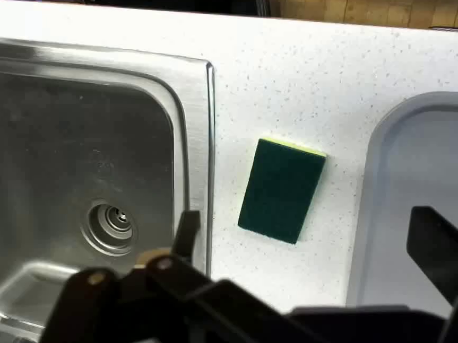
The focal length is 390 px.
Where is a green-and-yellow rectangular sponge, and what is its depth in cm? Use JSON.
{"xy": [286, 170], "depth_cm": 40.1}
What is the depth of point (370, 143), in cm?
37.3
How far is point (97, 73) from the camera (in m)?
0.43
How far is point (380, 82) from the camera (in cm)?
36.0
